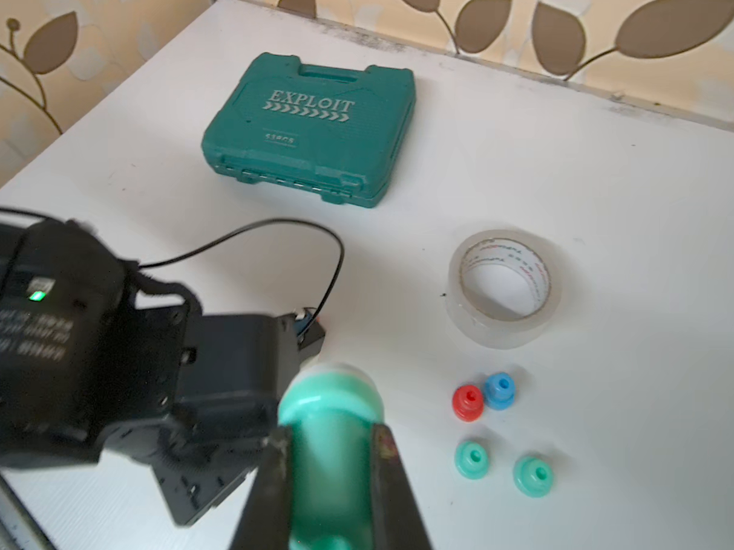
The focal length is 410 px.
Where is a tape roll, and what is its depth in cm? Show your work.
Location: (492, 324)
Edges: (448, 289), (560, 289)
Apparent span = 560 − 448 = 112 px
Actual span ≈ 10.0 cm
Depth = focal length × actual span / apparent span = 410 × 10.0 / 112 = 36.6 cm
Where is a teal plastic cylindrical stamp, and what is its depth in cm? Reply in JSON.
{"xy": [339, 470], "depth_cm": 8.1}
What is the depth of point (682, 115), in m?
0.497
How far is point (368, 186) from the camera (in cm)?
45.8
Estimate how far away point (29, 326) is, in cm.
15.3
